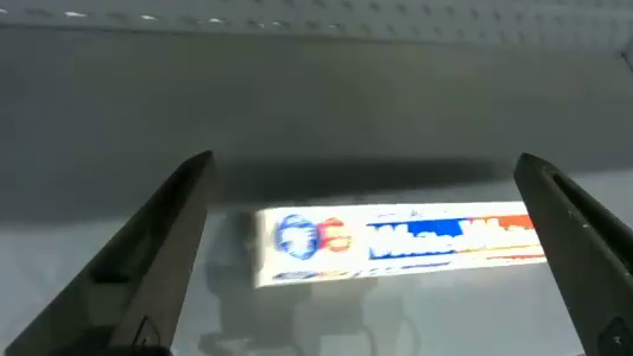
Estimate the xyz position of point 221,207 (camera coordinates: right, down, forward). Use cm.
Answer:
(-5.8, 1.8, 24.2)

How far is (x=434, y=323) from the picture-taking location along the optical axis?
0.740ft

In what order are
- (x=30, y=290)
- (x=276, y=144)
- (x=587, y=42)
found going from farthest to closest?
(x=587, y=42) > (x=276, y=144) > (x=30, y=290)

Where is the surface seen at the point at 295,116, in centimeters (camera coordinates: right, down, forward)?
(-1.5, -4.4, 28.4)

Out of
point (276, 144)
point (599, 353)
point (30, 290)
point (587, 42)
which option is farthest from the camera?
point (587, 42)

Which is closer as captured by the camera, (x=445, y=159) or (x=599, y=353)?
(x=599, y=353)

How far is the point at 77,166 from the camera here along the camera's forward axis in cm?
23.9

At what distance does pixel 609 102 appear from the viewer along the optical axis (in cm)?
36.5

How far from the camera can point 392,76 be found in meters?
0.319

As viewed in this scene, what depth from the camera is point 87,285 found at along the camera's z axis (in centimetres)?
7.8

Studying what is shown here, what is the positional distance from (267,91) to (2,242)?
0.181m

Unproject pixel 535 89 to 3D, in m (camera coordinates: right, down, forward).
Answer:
(0.206, -0.083, 0.349)

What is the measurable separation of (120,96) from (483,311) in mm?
275

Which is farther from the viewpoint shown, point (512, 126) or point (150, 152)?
point (512, 126)

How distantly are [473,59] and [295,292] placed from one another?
10.51 inches

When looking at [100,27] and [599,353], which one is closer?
[599,353]

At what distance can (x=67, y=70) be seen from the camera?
0.874 feet

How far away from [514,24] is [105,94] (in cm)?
33.1

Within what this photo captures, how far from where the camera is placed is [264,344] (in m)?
0.210

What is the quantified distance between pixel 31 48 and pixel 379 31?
0.248m

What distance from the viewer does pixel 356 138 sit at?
28.5cm

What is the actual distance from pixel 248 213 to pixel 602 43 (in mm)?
390

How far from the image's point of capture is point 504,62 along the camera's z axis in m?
0.358
